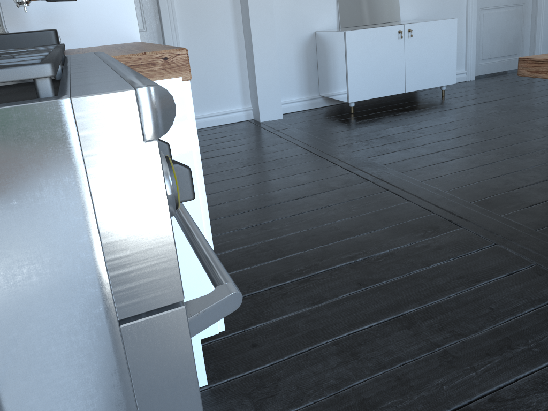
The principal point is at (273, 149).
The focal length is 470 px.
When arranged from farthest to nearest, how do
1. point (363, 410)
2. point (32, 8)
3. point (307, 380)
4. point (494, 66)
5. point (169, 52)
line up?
point (494, 66) → point (32, 8) → point (307, 380) → point (363, 410) → point (169, 52)

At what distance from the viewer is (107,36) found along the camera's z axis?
5.57ft

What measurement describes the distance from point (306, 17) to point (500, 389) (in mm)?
3733

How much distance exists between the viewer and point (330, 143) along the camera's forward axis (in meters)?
3.38

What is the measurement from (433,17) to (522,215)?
3422mm

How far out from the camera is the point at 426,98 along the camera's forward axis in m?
4.59

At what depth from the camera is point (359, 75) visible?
4113mm

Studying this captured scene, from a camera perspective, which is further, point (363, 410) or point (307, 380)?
point (307, 380)

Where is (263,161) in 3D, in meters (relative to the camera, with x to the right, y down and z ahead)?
(-0.07, 0.08, 3.11)

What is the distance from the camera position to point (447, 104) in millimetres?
4267

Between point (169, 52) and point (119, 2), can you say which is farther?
point (119, 2)

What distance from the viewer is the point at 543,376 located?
1.18m

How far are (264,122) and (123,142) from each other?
3889mm

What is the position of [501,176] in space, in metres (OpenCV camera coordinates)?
(1.20, 0.15, 2.48)

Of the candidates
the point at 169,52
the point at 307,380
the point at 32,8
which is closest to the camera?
the point at 169,52

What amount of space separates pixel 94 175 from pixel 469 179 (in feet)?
8.00

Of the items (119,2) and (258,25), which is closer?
(119,2)

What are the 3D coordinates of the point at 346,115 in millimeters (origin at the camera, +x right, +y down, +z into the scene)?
(645, -298, 4194)

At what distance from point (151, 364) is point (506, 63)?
19.8ft

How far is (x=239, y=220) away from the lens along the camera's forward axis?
2.26 m

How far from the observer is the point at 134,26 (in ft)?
5.66

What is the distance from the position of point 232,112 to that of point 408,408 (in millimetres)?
3388

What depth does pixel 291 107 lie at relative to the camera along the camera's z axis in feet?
14.8
